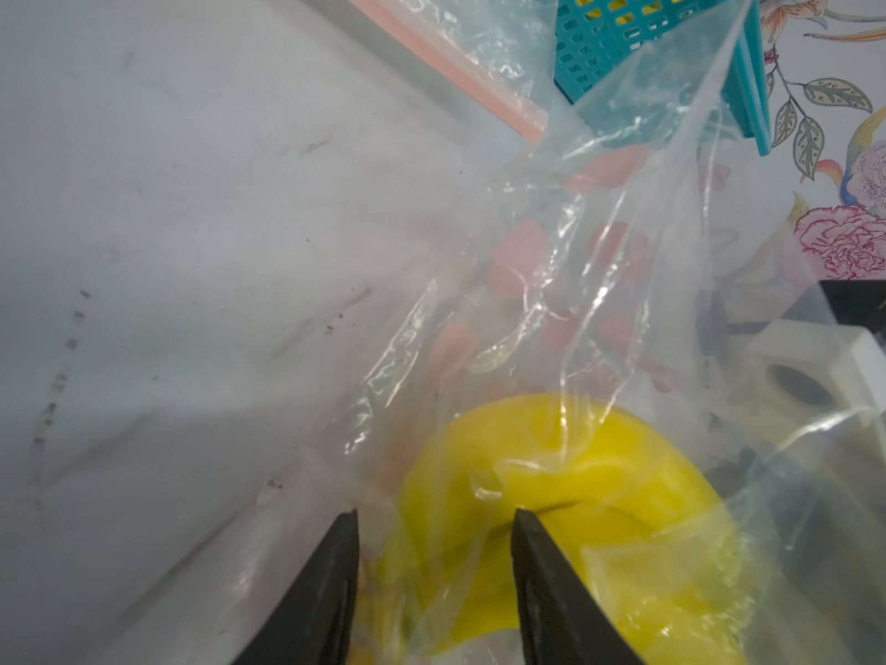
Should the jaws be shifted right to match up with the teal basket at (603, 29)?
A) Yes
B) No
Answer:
A
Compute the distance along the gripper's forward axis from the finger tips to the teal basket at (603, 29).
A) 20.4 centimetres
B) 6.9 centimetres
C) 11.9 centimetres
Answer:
A
